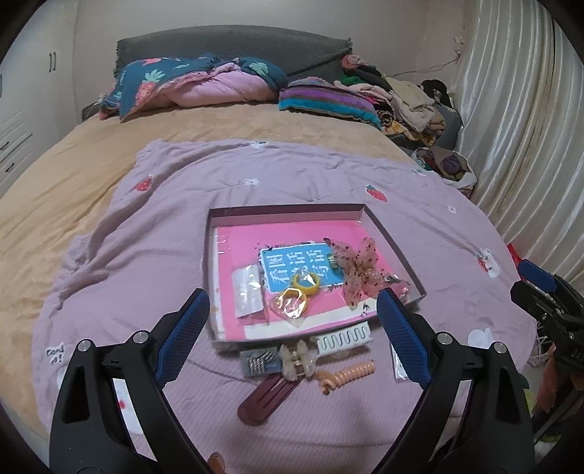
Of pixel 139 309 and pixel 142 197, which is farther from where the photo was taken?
pixel 142 197

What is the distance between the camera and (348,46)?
149.9 centimetres

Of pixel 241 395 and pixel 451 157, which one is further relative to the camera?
pixel 451 157

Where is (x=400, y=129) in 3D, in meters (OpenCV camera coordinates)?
(0.869, -0.827, 1.512)

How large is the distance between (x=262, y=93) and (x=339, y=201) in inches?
39.03

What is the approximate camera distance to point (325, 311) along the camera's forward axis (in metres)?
0.289

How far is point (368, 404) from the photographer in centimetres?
19.9

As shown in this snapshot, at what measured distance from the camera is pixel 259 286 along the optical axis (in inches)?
10.95

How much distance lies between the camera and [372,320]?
25.9cm

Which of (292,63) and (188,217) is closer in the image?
(188,217)

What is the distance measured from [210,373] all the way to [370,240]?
29.8cm

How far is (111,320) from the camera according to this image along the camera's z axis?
213mm

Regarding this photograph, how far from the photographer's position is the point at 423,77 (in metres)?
1.577

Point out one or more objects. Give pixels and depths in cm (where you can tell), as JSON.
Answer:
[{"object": "lilac quilted blanket", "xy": [146, 226], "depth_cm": 32.7}, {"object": "shallow pink-lined cardboard tray", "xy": [394, 241]}, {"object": "comb", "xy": [343, 337], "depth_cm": 23.5}, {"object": "yellow bangles", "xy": [298, 290]}, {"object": "dark maroon flat hair clip", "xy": [266, 397], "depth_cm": 19.2}, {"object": "sheer pink spotted fabric bow", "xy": [360, 270], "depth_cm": 32.9}]

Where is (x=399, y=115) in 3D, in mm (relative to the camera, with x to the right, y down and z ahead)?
(868, -942, 1480)

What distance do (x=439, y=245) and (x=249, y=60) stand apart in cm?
131.3

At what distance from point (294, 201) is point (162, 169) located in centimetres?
31.9

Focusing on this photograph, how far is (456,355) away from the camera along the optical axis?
5.4 centimetres
